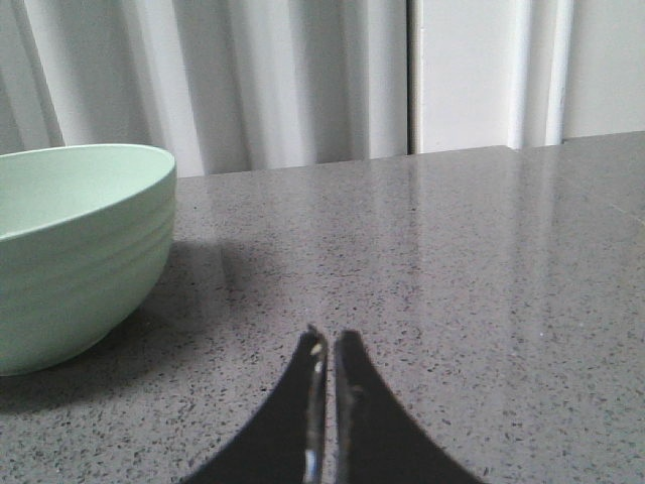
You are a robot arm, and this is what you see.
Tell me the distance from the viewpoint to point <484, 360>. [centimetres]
25.7
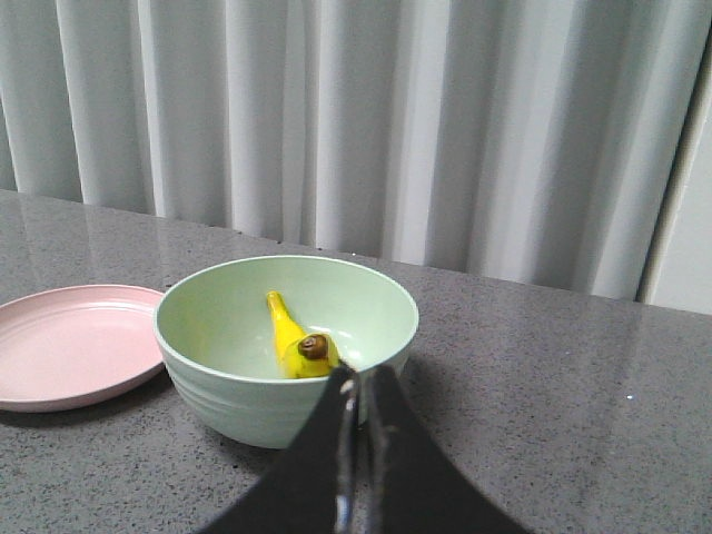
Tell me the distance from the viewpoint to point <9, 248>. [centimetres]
71.7
